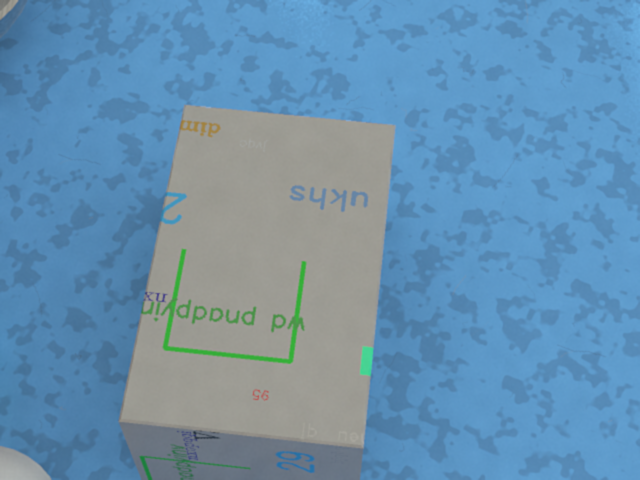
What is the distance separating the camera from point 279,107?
530 mm

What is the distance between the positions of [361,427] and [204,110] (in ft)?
0.45

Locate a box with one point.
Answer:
(261, 300)

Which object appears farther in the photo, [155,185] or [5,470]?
[155,185]

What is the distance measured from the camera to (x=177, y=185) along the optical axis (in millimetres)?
435

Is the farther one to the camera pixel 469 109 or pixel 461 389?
pixel 469 109

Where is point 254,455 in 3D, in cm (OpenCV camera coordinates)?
(-2.2, 7.3, 40.5)

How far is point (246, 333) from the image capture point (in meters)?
0.41

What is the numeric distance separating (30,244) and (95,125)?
0.209 feet

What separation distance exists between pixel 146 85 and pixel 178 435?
0.642 feet

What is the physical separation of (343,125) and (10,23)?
6.21 inches

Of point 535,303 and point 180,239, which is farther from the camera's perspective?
point 535,303

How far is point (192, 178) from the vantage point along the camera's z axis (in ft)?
1.43

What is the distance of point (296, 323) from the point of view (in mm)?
408

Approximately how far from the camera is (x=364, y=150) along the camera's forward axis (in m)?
0.44

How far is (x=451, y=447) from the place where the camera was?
45.3cm

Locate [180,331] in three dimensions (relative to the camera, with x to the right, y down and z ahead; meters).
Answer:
(-0.047, 0.031, 0.406)

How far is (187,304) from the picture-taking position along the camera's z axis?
411 mm
